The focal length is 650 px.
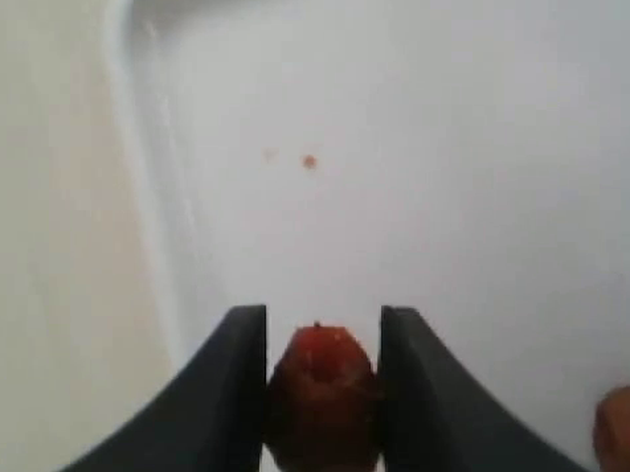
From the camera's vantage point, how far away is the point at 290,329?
191mm

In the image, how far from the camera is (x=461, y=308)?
0.175m

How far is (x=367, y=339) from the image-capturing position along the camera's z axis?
184mm

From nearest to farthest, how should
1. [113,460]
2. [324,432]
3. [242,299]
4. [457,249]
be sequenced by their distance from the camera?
1. [113,460]
2. [324,432]
3. [457,249]
4. [242,299]

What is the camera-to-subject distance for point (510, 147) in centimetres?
16.6

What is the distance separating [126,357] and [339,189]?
0.292ft

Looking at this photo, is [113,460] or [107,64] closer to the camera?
[113,460]

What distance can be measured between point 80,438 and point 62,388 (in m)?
0.017

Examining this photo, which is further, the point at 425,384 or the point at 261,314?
the point at 261,314

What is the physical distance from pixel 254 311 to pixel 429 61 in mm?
90

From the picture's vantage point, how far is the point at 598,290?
164 mm

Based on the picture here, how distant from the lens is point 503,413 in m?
0.085

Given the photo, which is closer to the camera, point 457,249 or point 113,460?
point 113,460

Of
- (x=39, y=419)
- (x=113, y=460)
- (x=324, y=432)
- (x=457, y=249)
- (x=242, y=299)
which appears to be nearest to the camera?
(x=113, y=460)

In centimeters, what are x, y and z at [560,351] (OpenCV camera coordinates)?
(6.2, 2.9, 16.9)

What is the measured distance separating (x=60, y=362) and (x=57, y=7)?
0.377 feet

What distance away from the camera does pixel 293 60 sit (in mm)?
181

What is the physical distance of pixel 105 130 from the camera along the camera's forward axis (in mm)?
203

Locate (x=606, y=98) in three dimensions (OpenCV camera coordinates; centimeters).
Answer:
(7.1, -3.4, 15.7)

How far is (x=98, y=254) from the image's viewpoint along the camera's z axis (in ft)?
0.690

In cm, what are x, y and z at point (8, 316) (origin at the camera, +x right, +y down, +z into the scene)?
(-10.3, 2.7, 22.5)

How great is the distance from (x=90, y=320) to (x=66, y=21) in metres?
0.095

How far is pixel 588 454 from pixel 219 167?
125mm
